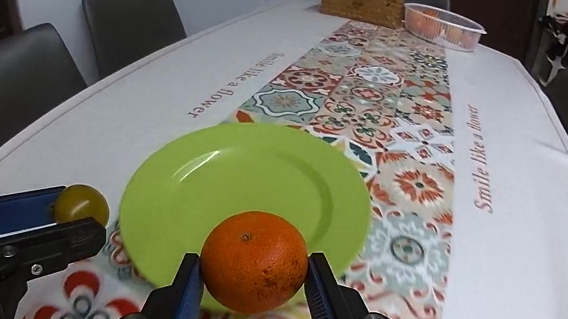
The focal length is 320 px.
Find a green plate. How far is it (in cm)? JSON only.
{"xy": [222, 171], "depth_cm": 31.9}
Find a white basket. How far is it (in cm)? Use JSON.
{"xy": [442, 27], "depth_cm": 68.9}
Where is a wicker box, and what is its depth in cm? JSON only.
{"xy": [376, 6], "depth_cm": 79.2}
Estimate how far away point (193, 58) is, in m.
0.59
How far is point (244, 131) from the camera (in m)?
0.35
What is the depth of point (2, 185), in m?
0.32
